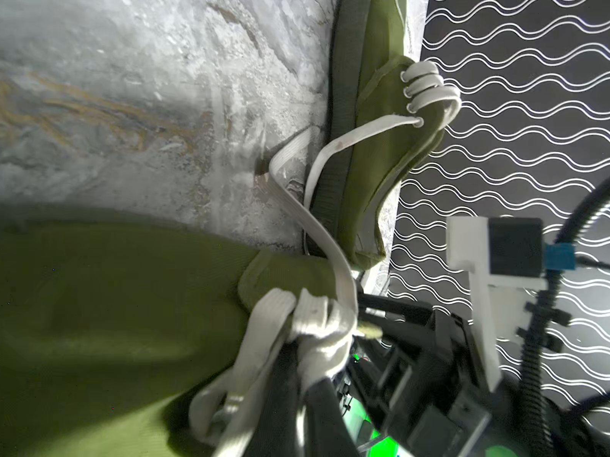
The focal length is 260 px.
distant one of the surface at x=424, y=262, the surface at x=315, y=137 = surface at x=424, y=262
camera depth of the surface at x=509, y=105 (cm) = 49.9
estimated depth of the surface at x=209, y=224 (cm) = 14.5
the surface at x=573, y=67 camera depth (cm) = 44.1
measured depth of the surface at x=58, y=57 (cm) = 7.8
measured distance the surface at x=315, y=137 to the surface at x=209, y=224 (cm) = 12.0
